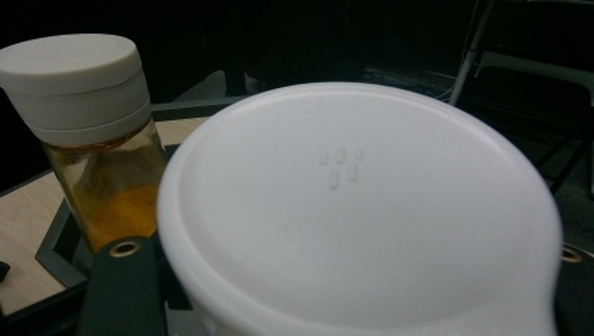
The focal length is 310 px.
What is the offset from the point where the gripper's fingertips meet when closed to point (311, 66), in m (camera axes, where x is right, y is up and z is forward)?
(0.082, 0.608, 1.696)

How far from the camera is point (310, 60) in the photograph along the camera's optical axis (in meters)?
1.787

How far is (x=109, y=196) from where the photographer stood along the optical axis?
166 millimetres

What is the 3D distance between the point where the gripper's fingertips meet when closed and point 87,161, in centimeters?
12.1

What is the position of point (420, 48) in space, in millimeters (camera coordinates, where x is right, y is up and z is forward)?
(955, 917, 2325)

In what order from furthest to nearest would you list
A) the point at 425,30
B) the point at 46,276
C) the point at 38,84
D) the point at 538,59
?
the point at 425,30 → the point at 538,59 → the point at 46,276 → the point at 38,84

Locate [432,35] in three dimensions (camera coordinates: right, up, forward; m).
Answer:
(1.022, 0.996, 2.282)

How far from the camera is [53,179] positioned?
0.456 meters

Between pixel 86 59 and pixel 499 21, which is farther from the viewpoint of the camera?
pixel 499 21

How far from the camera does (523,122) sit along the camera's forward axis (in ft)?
4.074

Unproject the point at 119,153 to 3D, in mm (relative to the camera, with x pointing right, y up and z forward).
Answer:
(-92, 7, 157)

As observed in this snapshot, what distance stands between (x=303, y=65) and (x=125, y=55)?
1739 mm

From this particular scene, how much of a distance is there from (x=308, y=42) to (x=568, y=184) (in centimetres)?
159.1

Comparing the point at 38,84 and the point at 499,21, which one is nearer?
the point at 38,84

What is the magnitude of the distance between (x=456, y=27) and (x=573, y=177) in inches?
49.96

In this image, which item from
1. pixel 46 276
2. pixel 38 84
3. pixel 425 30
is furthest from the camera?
pixel 425 30

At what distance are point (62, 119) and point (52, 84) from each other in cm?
1.6

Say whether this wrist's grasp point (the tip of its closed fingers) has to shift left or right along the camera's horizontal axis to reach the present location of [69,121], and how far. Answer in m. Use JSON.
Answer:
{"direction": "left", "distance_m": 0.113}

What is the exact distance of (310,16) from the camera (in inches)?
65.03

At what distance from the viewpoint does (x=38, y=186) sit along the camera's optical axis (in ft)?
1.453

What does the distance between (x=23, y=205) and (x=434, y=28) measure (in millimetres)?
2562

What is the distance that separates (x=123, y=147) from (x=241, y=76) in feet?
5.456

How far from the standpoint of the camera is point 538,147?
175.6 centimetres

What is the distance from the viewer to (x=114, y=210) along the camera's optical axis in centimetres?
17.0

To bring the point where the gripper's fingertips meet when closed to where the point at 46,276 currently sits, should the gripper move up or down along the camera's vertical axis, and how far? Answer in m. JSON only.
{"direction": "down", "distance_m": 0.114}

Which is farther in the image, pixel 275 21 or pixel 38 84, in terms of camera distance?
pixel 275 21

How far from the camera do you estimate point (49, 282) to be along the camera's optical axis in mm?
331
